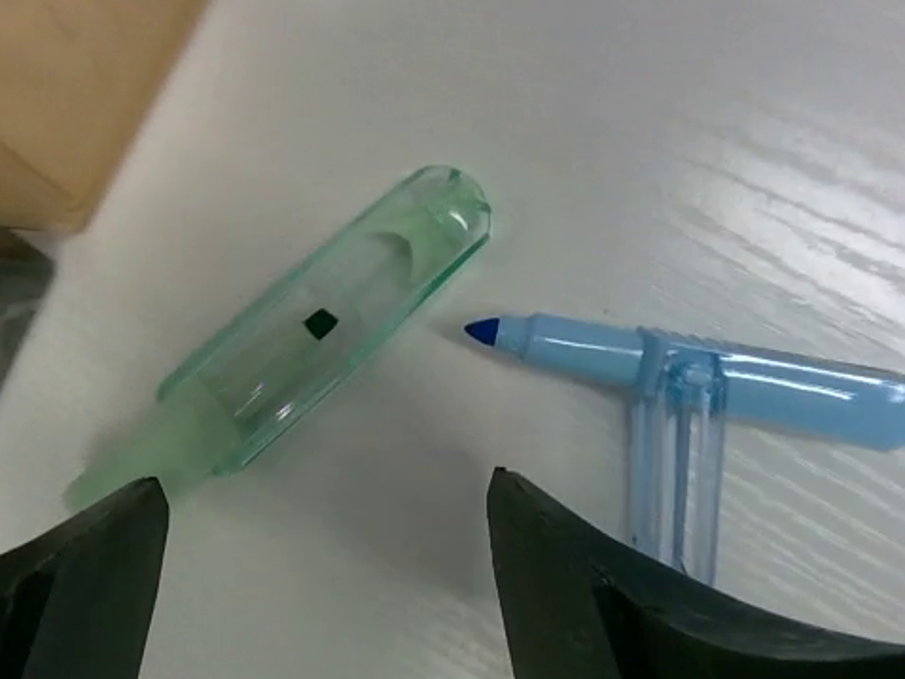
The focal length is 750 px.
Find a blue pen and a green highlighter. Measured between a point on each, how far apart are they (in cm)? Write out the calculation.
Blue pen: at (686, 381), depth ≈ 13.4 cm
Green highlighter: at (296, 343), depth ≈ 17.1 cm
Difference in the image plane ≈ 7.3 cm
Depth difference = 17.1 − 13.4 = 3.7 cm
Straight-line distance = √(difference in the image plane² + depth difference²) = √(7.3² + 3.7²) = 8.2 cm
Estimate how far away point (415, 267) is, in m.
0.162
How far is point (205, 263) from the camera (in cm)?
17.6
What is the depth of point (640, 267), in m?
0.152
